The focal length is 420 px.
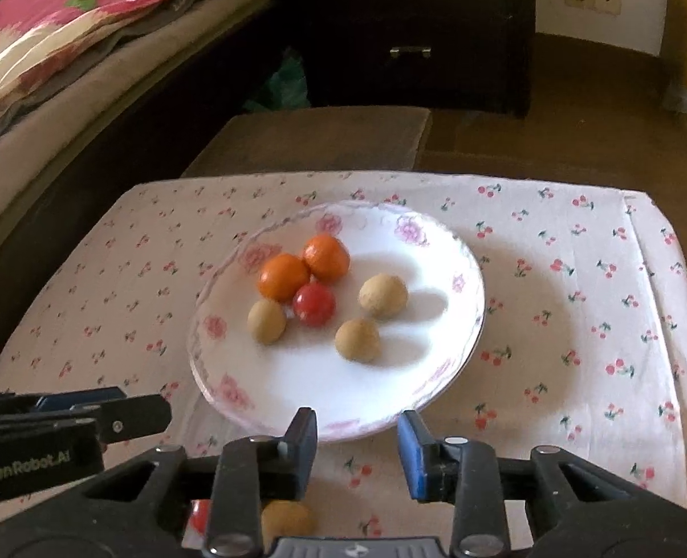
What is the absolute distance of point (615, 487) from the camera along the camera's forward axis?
0.202 feet

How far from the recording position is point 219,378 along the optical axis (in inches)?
9.70

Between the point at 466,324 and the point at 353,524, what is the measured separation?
0.419 feet

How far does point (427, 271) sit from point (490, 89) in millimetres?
803

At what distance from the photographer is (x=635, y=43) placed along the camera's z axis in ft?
3.063

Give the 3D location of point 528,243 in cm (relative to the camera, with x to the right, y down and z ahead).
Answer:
(14.0, -3.0, 30.2)

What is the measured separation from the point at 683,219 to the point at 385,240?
74.9 cm

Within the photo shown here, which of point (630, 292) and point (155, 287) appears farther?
point (155, 287)

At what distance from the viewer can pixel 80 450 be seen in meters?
0.117

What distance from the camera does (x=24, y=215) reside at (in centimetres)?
38.9

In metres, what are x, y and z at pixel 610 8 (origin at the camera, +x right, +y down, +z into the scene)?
(0.781, -0.840, 0.891)

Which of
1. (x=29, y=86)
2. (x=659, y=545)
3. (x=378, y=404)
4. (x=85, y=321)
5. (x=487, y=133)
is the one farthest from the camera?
(x=487, y=133)

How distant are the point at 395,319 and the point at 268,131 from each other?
1.138 ft

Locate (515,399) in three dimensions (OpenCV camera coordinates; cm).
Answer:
(9.9, 6.9, 22.4)

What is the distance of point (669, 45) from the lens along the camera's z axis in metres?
0.831

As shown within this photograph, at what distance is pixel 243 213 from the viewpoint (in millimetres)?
396

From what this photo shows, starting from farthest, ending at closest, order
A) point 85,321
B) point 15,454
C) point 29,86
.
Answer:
point 29,86 > point 85,321 > point 15,454

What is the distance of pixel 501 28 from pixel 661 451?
89.2 centimetres

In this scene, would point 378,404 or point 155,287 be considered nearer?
point 378,404

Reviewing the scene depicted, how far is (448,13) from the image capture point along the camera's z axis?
0.776 meters

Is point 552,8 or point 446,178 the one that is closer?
point 446,178

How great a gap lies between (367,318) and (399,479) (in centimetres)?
10.6

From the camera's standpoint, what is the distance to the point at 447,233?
27.8cm
